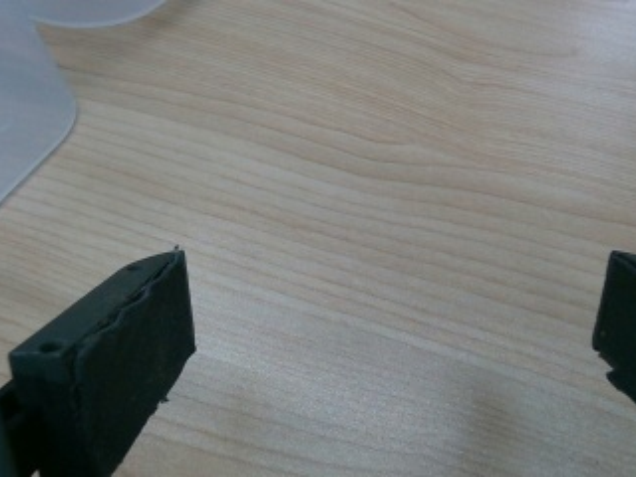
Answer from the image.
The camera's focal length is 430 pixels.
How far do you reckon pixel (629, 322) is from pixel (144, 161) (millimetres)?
Around 153 mm.
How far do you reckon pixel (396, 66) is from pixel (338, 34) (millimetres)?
Around 34 mm.
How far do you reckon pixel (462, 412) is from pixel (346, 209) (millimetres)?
Around 73 mm.
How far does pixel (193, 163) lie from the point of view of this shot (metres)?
Somewhere near 0.159 m.
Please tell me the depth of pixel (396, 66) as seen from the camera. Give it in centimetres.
19.1 cm, roughly.
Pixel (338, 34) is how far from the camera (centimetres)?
Around 20.3 cm.
